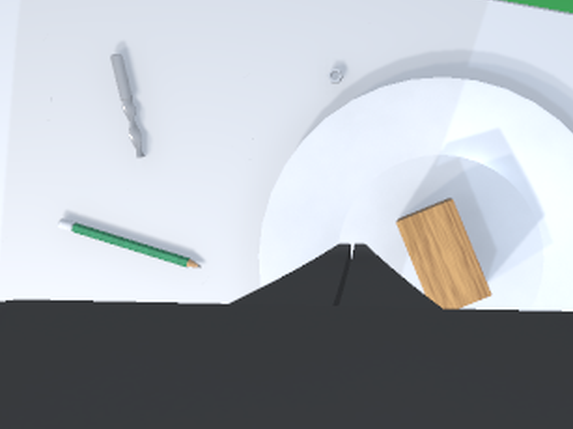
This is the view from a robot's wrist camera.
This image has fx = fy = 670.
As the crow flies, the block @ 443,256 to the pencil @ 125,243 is 23.5 centimetres.
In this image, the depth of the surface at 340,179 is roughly 48.8 centimetres.
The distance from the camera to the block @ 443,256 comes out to 43.6 centimetres.
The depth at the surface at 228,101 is 51.1 centimetres.
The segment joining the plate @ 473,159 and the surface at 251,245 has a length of 17.6 centimetres.
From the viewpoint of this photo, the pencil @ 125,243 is 52.4 centimetres away.
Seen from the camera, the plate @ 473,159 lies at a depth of 47.3 centimetres.
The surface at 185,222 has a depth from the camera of 52.1 centimetres.
